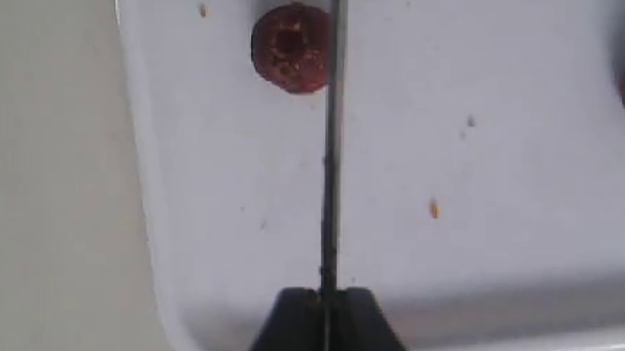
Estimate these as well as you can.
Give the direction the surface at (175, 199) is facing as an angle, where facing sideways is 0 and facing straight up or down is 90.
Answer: 82 degrees
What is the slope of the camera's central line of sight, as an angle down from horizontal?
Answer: 79 degrees
